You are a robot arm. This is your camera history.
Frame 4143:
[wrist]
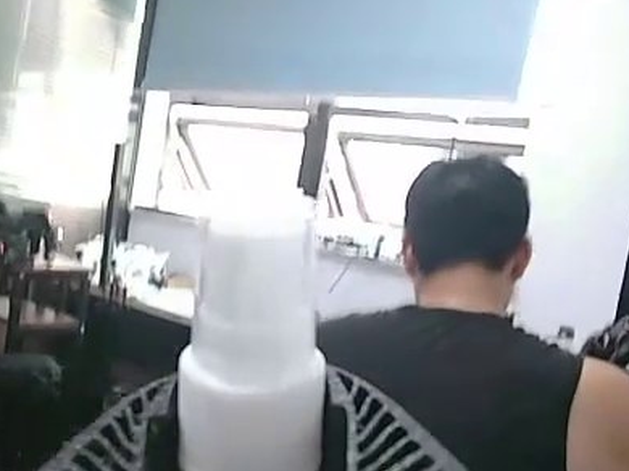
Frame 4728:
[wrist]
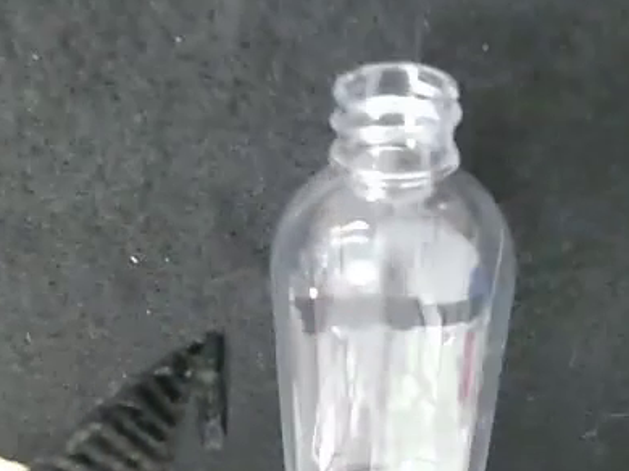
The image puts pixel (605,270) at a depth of 0.5 feet.
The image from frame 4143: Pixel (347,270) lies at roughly 8.5 feet from the camera.
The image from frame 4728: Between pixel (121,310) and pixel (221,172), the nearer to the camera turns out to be pixel (221,172).
